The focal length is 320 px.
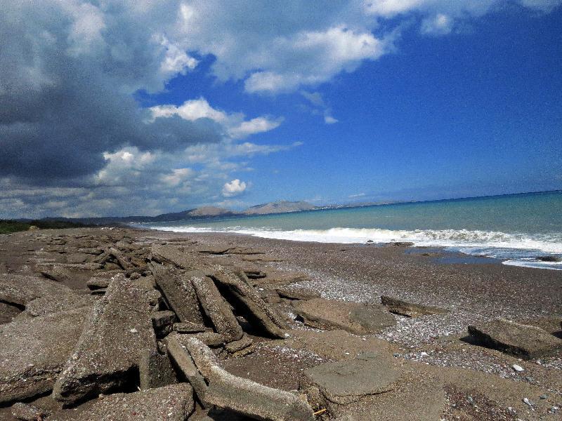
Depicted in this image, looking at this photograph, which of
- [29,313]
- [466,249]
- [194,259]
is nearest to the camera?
[29,313]

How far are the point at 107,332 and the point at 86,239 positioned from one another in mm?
20101

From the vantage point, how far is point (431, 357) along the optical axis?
17.9ft

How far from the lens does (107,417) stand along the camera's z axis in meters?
3.21

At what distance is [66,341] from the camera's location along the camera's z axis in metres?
4.32

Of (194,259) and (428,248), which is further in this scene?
(428,248)

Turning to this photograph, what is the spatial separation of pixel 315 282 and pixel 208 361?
7981 mm

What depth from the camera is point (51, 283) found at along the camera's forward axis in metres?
7.68

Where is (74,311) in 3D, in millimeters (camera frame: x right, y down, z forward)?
(-3280, 1604, 5094)

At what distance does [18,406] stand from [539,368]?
23.1ft

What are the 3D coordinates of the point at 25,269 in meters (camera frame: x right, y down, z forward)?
(-8.42, 1.96, 10.55)

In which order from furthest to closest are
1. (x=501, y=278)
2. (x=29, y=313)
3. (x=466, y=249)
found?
(x=466, y=249), (x=501, y=278), (x=29, y=313)

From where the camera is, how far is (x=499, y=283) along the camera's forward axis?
10.5 metres

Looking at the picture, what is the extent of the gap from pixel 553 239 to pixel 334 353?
1897 cm

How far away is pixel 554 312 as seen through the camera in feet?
25.5

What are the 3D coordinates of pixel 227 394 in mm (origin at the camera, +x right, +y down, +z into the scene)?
(-513, 1762, 3059)

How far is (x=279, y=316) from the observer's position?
6.37m

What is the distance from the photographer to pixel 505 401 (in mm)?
4008

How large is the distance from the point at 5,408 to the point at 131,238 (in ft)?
79.8

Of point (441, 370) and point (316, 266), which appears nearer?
point (441, 370)

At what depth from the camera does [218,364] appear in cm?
399

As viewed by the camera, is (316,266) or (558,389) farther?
(316,266)

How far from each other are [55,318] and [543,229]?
27.3m
